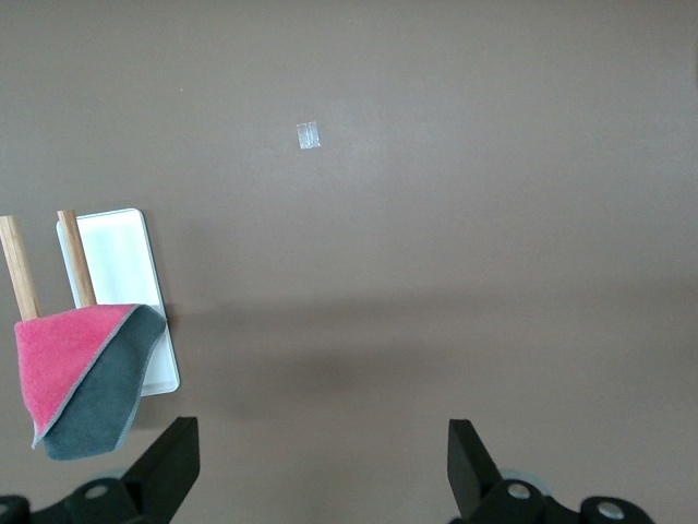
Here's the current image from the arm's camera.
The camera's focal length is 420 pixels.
what is distance of the surface at (613, 421) to the camera
Reply in plain English. The depth is 56.4cm.
which of the cloth at pixel (77, 377) and the surface at (208, 141) does the camera see from farther away
Reply in plain English. The surface at (208, 141), it's more distant.
The cloth at pixel (77, 377) to the surface at (384, 246), how far? Reply in plain English. That's roughly 36.1cm.
distance the surface at (498, 212) and the surface at (181, 213)
Reply in plain English. Roughly 39.5cm.
